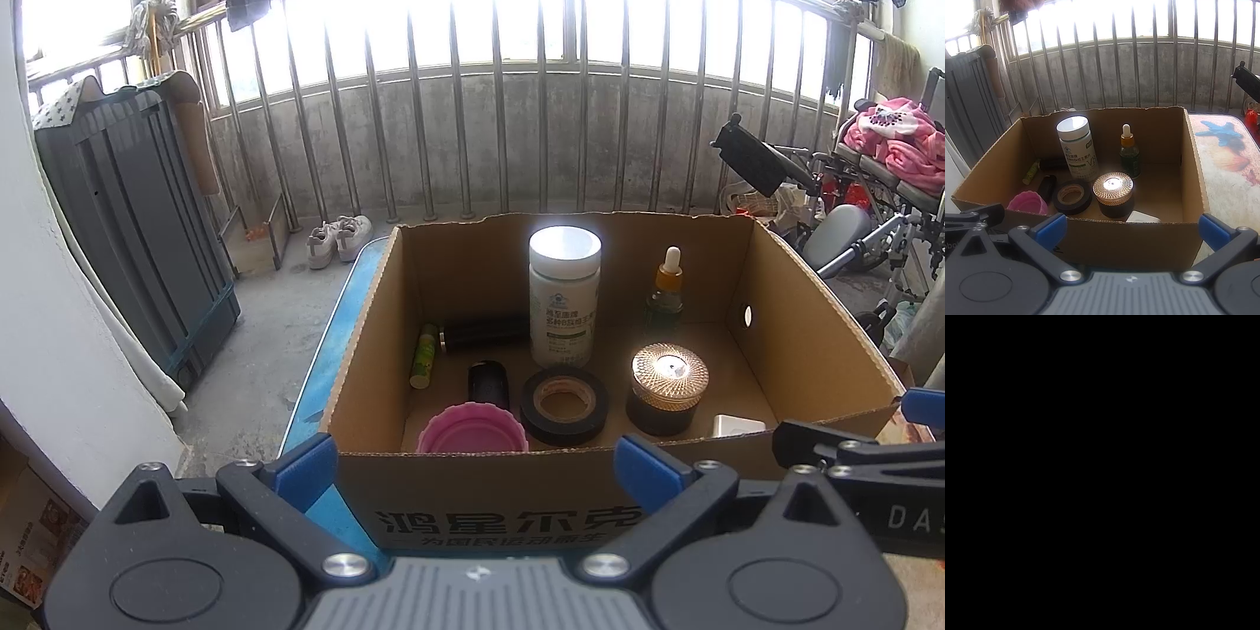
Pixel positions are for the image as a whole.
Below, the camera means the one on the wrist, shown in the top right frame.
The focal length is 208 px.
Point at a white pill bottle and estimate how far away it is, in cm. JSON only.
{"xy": [1077, 150], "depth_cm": 32.4}
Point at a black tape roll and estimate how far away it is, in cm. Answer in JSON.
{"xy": [1072, 197], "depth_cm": 34.2}
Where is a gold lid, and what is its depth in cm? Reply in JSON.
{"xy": [1113, 194], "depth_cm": 28.6}
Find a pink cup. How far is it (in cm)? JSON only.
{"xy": [1029, 204], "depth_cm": 31.8}
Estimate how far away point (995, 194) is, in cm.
29.3
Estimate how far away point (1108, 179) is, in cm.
30.8
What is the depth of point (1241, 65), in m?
0.867
